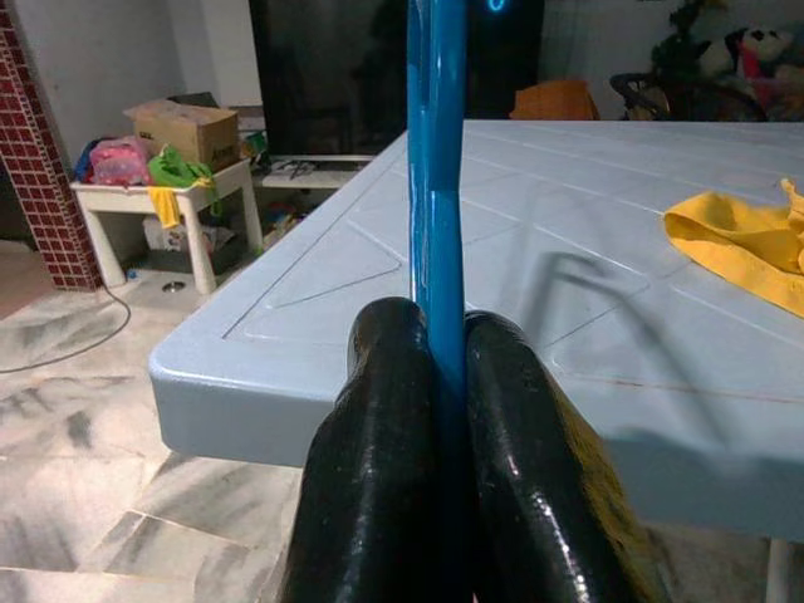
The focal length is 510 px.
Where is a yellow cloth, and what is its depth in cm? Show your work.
Position in the image: (163, 197)
Edge pixels: (159, 188), (174, 227)
Size in pixels = sqrt((174 - 159)^2 + (227 - 188)^2) = 42 px
Physical size: about 13.8 cm
Distance from the camera = focal length * physical size / size in pixels = 510 * 13.8 / 42 = 167.6 cm
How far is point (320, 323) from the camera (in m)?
0.247
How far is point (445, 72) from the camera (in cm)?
8.1
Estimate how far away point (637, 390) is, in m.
0.201
